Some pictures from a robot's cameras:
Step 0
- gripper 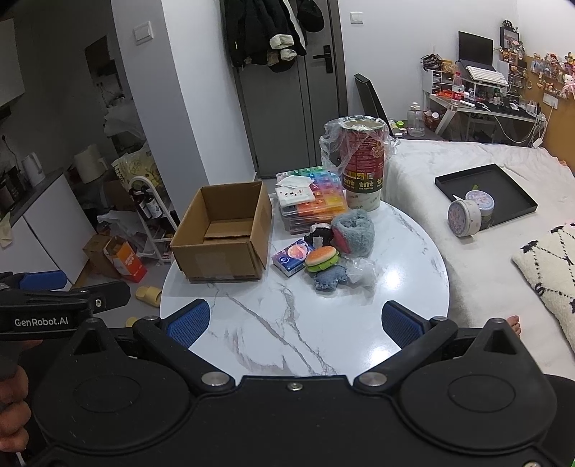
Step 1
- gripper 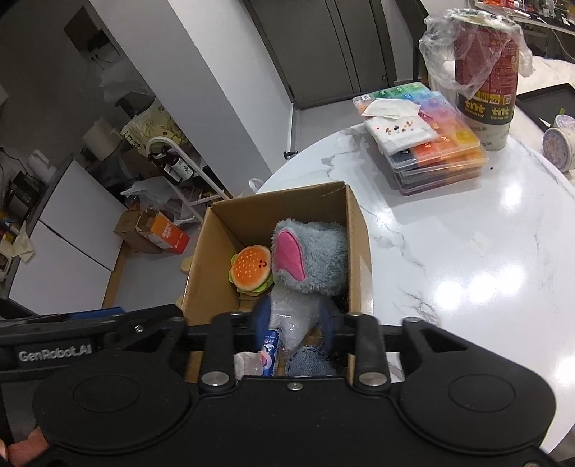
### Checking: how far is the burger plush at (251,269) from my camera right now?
29.1 cm

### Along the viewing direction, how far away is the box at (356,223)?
23.5 cm

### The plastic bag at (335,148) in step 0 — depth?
52.7 cm

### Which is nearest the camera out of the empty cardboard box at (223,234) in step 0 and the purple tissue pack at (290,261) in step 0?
The purple tissue pack

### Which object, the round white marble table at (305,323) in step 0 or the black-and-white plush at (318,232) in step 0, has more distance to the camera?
The black-and-white plush

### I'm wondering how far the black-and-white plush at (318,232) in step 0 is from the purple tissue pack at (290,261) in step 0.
8.0 cm

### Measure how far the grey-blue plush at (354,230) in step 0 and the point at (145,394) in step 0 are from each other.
45.0 cm

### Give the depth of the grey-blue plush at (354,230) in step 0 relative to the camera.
47.0 cm

